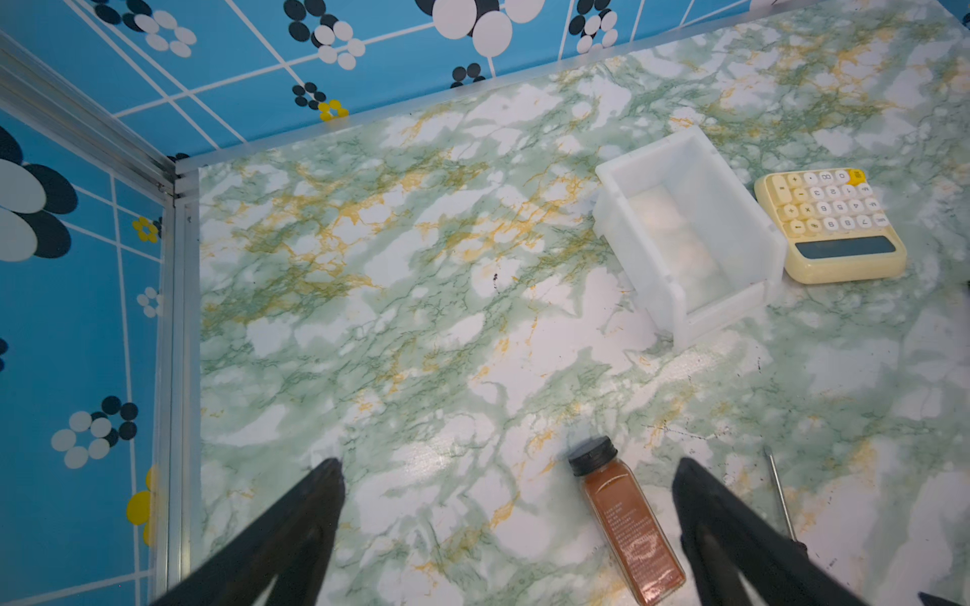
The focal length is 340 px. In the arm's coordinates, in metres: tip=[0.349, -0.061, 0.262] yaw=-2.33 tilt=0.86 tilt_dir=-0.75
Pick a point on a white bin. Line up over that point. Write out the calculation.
White bin: at (698, 245)
Where the gripper would land: (503, 445)
Offset right in the picture ≈ 0.226 m
Offset up in the picture ≈ 0.196 m
Picture right, in the arm's axes = (cos(yaw), sin(yaw)) = (cos(-2.33), sin(-2.33)) = (-0.688, -0.725)
Picture up, in the arm's axes = (-sin(yaw), cos(yaw)) = (0.725, -0.688)
Move = offset right × picture right + offset up × picture up = 0.226 × (-0.688, -0.725) + 0.196 × (0.725, -0.688) = (-0.013, -0.299) m
Goal = tip + move = (0.349, -0.061) + (-0.013, -0.299) = (0.336, -0.360) m
Length of the move = √((-0.013)² + (-0.299)²) = 0.299 m
Lined up before moving (within 0.02 m)? 0.299 ≥ 0.02, so no
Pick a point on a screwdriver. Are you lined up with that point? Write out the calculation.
Screwdriver: at (769, 455)
Where the gripper would land: (503, 445)
Offset right in the picture ≈ 0.250 m
Offset up in the picture ≈ -0.011 m
Picture right, in the arm's axes = (cos(yaw), sin(yaw)) = (cos(-2.33), sin(-2.33)) = (-0.688, -0.725)
Picture up, in the arm's axes = (-sin(yaw), cos(yaw)) = (0.725, -0.688)
Move = offset right × picture right + offset up × picture up = 0.250 × (-0.688, -0.725) + (-0.011) × (0.725, -0.688) = (-0.180, -0.174) m
Goal = tip + move = (0.349, -0.061) + (-0.180, -0.174) = (0.169, -0.235) m
Length of the move = √((-0.180)² + (-0.174)²) = 0.250 m
Lined up (within 0.02 m)? 0.250 ≥ 0.02, so no
